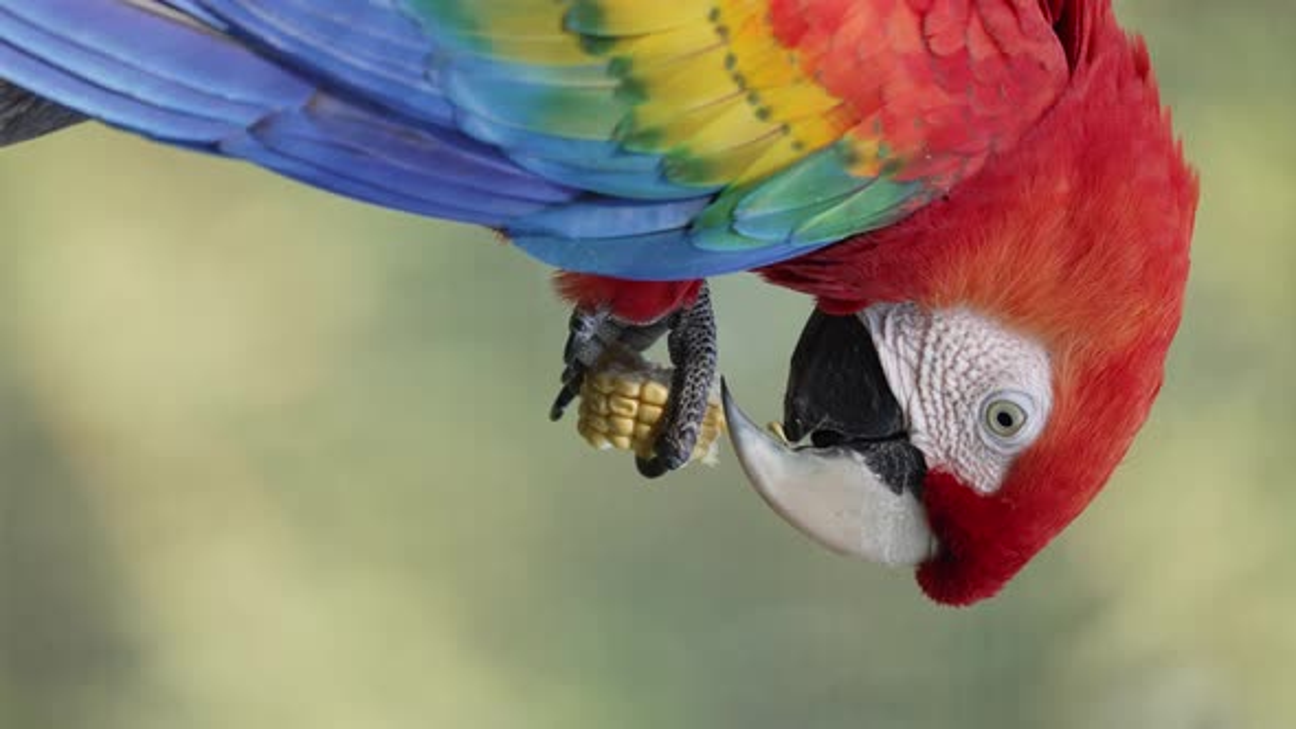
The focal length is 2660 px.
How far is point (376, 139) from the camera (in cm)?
62.4
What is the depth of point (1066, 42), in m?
0.68
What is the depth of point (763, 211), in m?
0.65
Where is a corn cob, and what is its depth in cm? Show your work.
Position in the image: (638, 409)
Endpoints: (581, 391), (723, 431)
Size in the image = √((723 − 581)² + (431 − 391)²) = 148 px
True size ≈ 4.0 cm
Depth = focal length × true size ÷ size in the image = 2660 × 4.0 ÷ 148 = 71.9 cm
